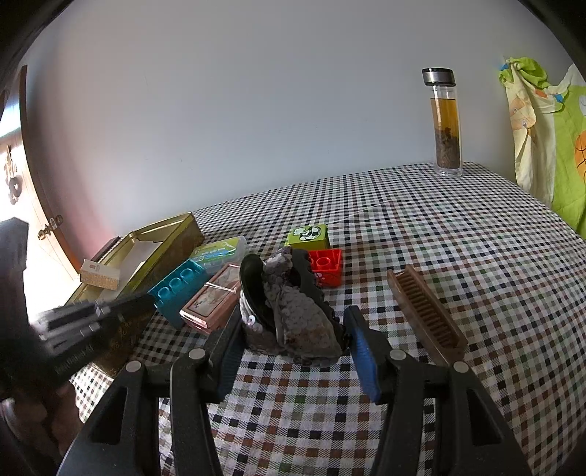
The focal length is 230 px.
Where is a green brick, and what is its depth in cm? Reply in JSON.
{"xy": [307, 236], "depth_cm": 22.4}
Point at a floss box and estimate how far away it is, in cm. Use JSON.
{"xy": [220, 252], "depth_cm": 25.7}
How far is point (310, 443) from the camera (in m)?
0.096
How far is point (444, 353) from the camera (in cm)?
10.5
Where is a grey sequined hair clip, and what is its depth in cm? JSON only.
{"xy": [293, 303], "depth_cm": 10.0}
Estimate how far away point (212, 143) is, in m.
0.449
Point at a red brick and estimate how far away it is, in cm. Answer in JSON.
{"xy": [326, 265], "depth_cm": 19.7}
